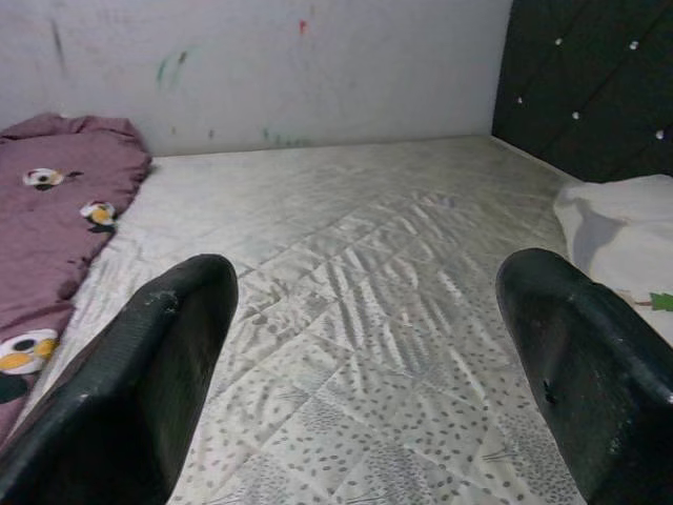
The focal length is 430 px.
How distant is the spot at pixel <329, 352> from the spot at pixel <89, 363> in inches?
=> 21.3
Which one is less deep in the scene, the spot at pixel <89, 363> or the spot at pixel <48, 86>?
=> spot at pixel <89, 363>
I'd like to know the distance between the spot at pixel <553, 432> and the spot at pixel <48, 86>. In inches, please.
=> 60.8
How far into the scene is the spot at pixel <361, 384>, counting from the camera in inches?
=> 21.2
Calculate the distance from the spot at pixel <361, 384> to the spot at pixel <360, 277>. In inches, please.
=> 9.8
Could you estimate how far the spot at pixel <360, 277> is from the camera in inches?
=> 29.7
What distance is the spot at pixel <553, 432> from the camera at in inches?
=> 3.2
